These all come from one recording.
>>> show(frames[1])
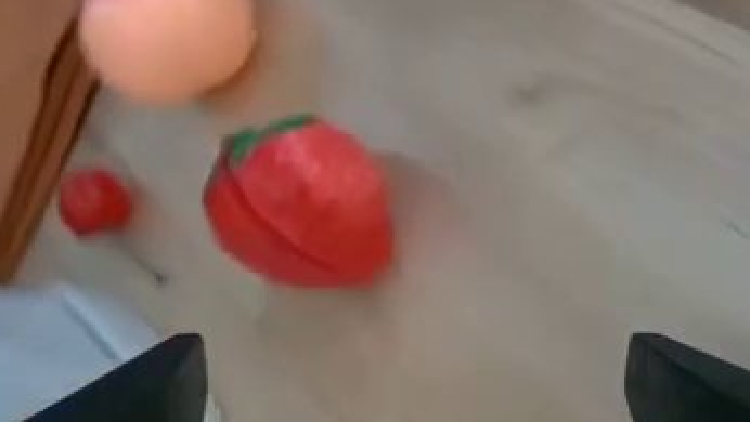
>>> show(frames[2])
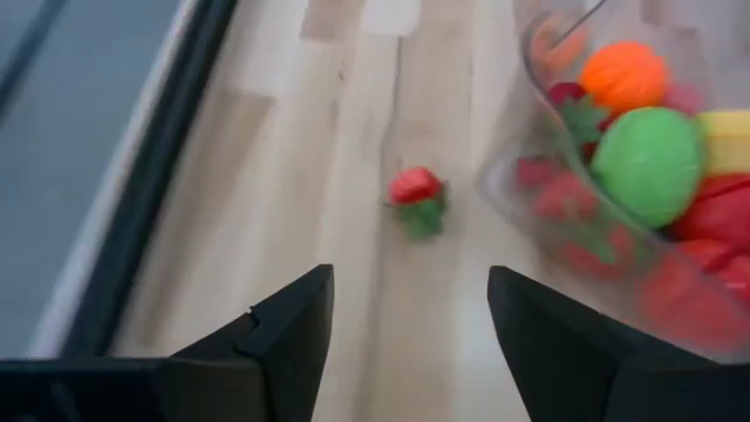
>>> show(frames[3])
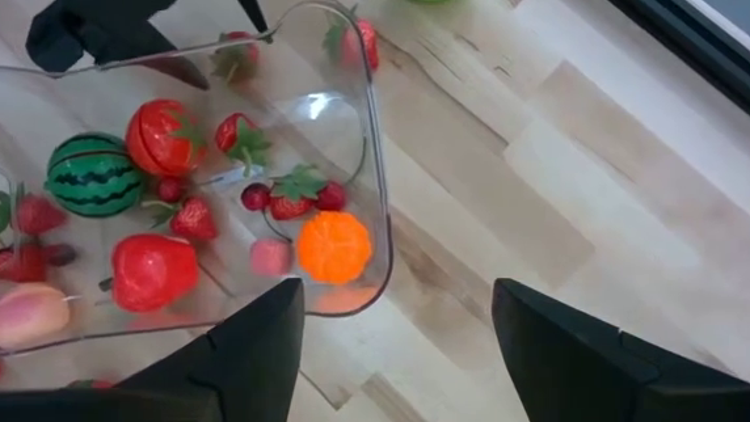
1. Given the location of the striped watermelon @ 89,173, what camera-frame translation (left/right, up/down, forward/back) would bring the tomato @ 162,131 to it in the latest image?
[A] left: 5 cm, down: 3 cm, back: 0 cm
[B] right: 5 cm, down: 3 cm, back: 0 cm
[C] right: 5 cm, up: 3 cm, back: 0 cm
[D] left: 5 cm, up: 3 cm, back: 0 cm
A
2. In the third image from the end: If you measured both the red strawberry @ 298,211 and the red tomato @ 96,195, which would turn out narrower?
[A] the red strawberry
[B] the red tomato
B
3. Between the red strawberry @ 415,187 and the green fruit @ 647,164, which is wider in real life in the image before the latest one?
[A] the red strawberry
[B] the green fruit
B
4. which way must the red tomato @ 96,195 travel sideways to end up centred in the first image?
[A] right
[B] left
A
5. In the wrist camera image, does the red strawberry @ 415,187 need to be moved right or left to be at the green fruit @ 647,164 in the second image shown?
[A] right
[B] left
A
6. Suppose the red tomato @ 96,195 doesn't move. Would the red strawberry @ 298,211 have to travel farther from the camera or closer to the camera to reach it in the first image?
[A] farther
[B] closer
A
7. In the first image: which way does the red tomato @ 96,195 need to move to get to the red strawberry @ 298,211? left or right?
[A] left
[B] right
B
